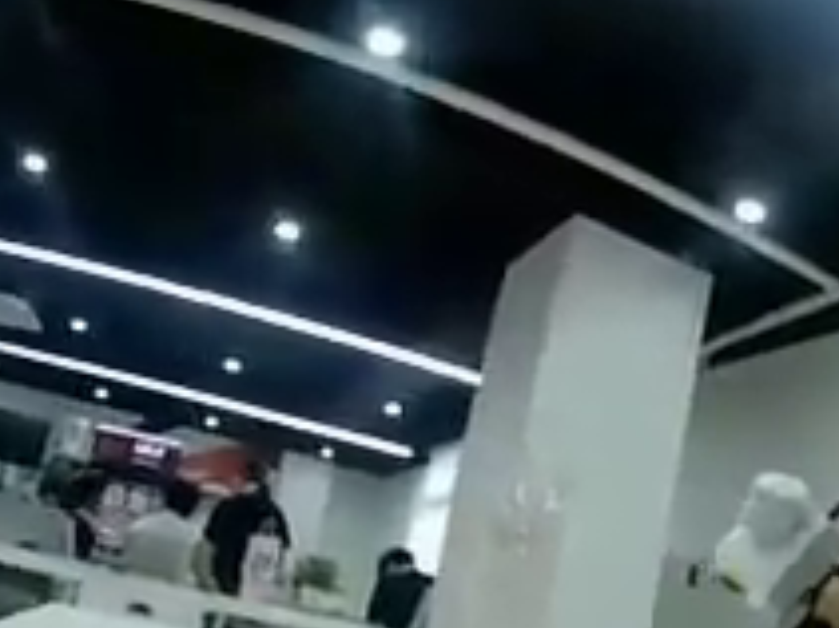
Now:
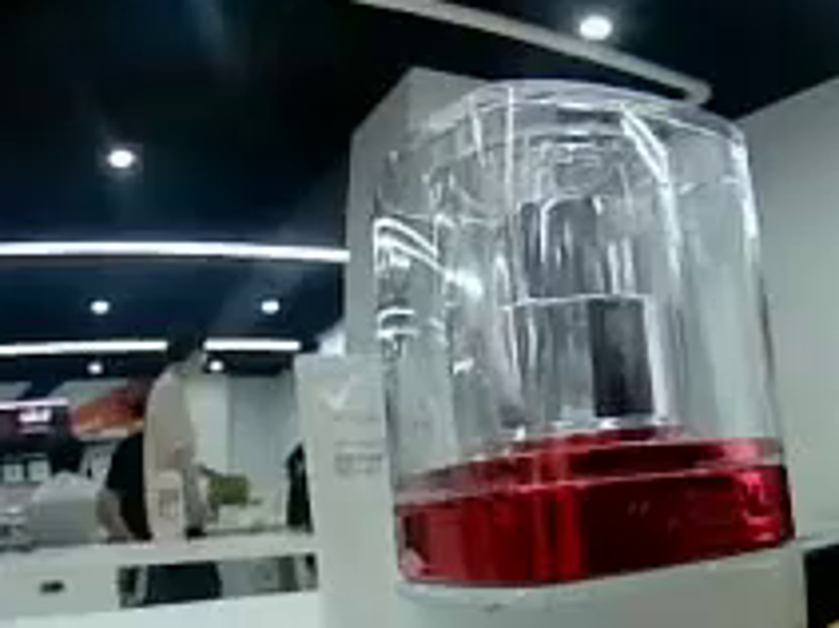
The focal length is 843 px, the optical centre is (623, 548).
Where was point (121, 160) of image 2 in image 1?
[287, 234]
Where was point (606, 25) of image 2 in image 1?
[760, 210]
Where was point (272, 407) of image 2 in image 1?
[373, 506]
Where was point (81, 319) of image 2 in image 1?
[211, 372]
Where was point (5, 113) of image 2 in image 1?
[189, 158]
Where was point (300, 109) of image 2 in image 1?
[463, 229]
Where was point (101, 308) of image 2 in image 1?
[233, 366]
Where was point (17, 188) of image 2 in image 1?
[183, 232]
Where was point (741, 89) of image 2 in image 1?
out of view
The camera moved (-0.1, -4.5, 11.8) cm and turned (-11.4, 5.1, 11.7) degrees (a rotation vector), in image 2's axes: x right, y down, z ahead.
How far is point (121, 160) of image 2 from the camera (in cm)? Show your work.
In image 1: (287, 234)
Lens distortion: too large to triangulate
Estimated depth ≈ 313.4 cm
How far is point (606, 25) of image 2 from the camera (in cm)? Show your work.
In image 1: (760, 210)
Lens distortion: too large to triangulate
Estimated depth ≈ 271.5 cm
